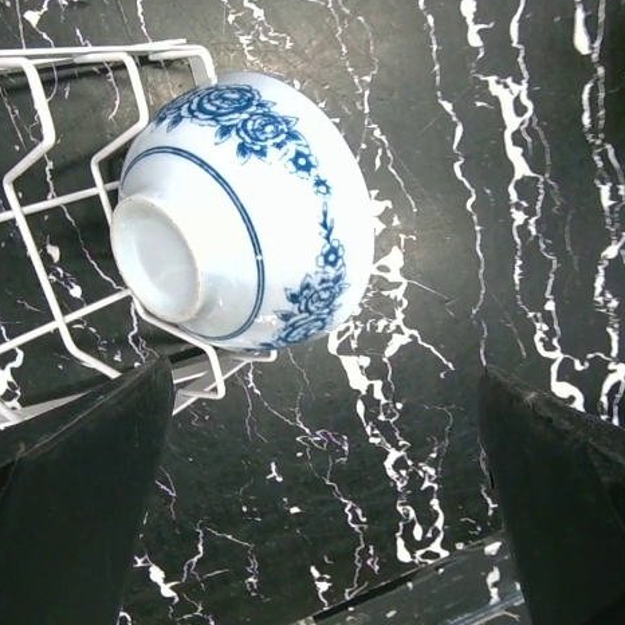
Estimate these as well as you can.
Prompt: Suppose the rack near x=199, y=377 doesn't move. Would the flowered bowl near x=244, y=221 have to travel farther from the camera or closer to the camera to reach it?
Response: farther

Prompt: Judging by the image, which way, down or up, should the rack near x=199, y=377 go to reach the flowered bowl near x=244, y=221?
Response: up

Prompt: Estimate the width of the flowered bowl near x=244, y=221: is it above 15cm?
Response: no

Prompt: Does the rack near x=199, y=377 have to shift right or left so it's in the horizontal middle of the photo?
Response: right

